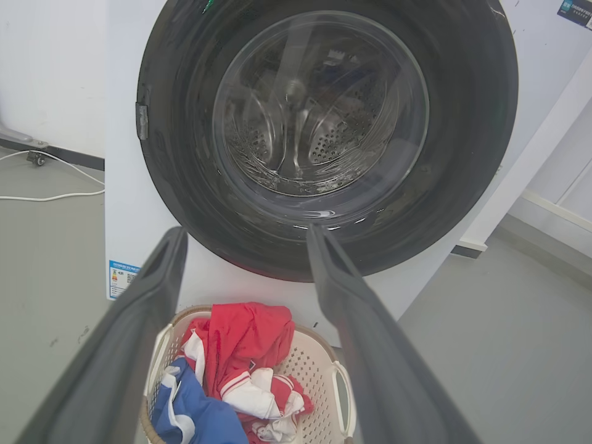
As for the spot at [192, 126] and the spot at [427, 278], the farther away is the spot at [427, 278].
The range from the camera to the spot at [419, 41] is 36.8cm.
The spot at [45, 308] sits 57.5cm from the camera.
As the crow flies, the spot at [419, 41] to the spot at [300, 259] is 34.1cm.
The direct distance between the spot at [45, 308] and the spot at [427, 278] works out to 77.6cm.
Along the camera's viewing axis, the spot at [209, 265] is 56.0cm out.
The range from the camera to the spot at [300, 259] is 50.6cm.
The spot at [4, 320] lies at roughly 52.5cm from the camera.
